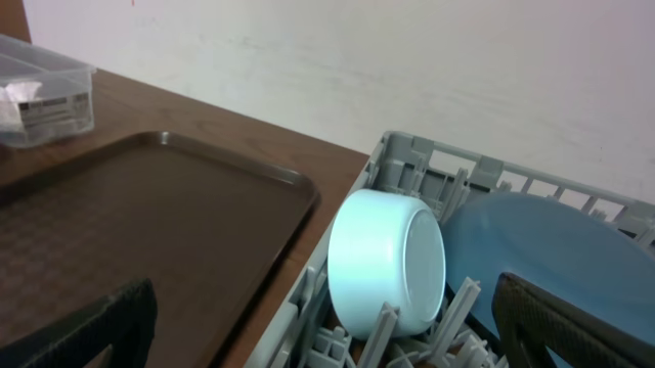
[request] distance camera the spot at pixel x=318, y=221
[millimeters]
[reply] 423 mm
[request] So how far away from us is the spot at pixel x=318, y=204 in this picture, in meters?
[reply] 0.456 m
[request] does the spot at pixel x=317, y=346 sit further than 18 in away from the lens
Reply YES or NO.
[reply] NO
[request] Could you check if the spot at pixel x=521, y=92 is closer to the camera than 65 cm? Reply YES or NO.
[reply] YES
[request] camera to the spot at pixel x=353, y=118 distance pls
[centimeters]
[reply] 62.0 cm
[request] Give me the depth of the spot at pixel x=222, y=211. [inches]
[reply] 15.8 in
